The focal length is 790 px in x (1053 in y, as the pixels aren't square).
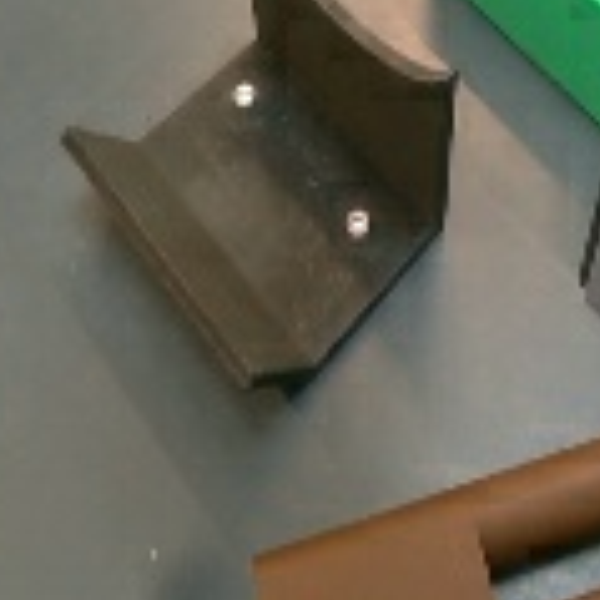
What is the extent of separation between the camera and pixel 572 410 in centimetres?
30.1

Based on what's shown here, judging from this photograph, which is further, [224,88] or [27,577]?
[224,88]

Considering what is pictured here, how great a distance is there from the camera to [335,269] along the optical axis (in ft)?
1.073

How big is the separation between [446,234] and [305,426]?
8.8 centimetres

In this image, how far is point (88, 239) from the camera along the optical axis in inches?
13.90

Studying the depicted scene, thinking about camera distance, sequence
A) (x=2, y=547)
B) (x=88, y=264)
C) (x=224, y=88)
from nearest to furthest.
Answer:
(x=2, y=547), (x=88, y=264), (x=224, y=88)

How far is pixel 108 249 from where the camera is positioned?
1.149 ft

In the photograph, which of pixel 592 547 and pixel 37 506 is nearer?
pixel 592 547

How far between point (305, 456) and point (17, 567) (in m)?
0.106

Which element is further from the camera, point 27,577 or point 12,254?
point 12,254

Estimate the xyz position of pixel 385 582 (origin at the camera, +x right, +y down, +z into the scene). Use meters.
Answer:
(0.028, 0.069, 0.260)

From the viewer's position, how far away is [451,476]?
296 mm

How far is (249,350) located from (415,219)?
0.090 m

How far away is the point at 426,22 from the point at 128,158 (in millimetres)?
154

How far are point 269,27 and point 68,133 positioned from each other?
9.8cm

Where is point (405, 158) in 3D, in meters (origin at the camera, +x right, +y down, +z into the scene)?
(0.044, -0.044, 0.323)

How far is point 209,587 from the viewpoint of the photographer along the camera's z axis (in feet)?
0.950

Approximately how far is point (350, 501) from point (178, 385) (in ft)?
0.253

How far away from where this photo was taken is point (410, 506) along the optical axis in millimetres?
270

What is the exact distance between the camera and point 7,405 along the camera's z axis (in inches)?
12.81

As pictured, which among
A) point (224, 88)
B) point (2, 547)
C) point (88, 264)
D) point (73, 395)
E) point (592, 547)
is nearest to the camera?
point (592, 547)

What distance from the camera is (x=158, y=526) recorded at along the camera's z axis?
0.300m

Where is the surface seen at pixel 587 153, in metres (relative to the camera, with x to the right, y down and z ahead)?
(0.132, -0.050, 0.347)
